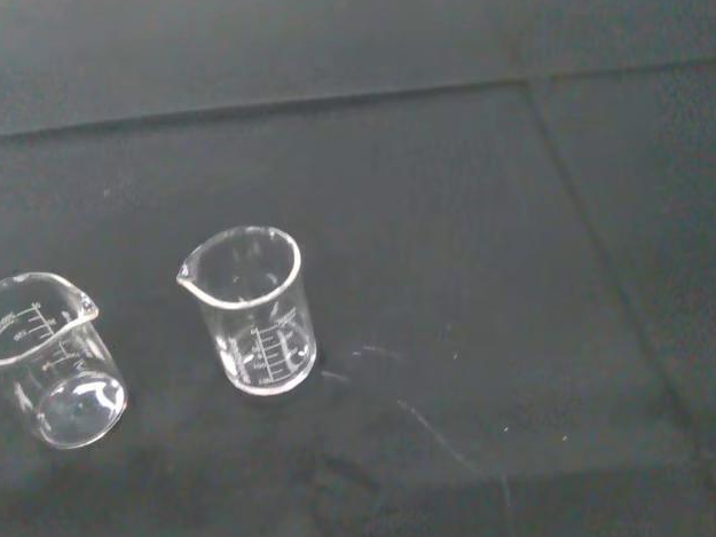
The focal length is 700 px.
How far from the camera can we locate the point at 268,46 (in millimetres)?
756

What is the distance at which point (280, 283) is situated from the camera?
0.44 metres

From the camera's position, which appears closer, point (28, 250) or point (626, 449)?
point (626, 449)

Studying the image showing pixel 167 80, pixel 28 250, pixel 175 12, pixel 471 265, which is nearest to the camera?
pixel 471 265

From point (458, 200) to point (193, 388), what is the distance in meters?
0.26

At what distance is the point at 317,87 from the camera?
0.70m

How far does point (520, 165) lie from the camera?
1.958 ft

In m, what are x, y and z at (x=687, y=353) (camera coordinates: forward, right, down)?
(0.460, 0.216, 0.056)

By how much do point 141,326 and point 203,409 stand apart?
9.0cm

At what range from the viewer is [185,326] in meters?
0.51

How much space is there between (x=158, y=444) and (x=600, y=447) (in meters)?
0.27

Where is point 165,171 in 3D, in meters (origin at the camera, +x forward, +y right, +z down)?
(0.627, -0.171, -0.087)

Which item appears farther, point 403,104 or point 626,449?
point 403,104

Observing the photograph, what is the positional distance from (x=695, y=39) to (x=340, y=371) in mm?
519

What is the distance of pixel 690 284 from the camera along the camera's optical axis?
0.50 meters

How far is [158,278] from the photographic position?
53.9 cm

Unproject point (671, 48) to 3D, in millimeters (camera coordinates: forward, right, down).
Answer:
(699, 311, -219)

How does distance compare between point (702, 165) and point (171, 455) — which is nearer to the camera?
point (171, 455)

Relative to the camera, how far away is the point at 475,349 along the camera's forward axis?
0.47 meters

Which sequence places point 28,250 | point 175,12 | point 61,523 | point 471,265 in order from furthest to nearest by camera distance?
point 175,12 > point 28,250 > point 471,265 > point 61,523

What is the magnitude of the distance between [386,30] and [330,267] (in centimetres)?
34.7

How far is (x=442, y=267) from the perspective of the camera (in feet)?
1.72

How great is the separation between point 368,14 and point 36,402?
0.55m
